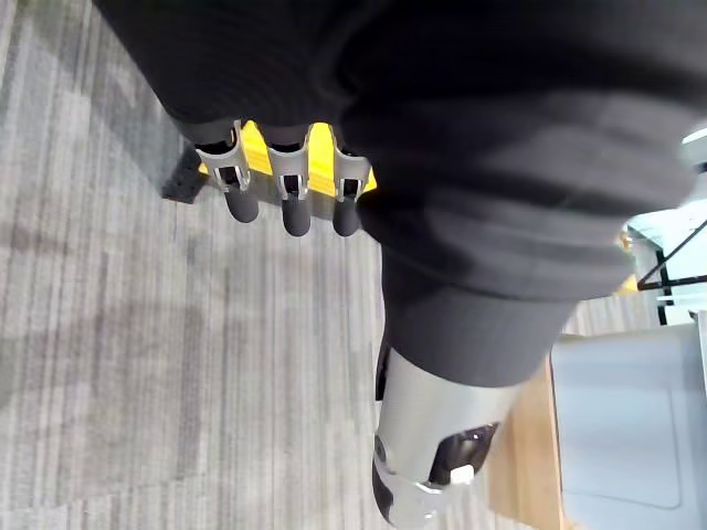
The image puts the spot at pixel <301, 304> at a depth of 66.8 centimetres.
The scene depth at the spot at pixel <155, 226> is 52.2 centimetres.
Looking through the camera, the spot at pixel <456, 398> is about 7.3 centimetres away.
The estimated depth of the spot at pixel <568, 70> from the camera is 4.0 centimetres.
The z-distance from the camera to the spot at pixel <225, 511> is 52.2 centimetres.
In camera coordinates, the spot at pixel <274, 507> has a depth of 56.8 centimetres.
The camera is separated from the spot at pixel <615, 420> by 81.5 centimetres.
The real-world distance between the spot at pixel <301, 304> and the spot at pixel <225, 511> is approximately 35.5 centimetres.
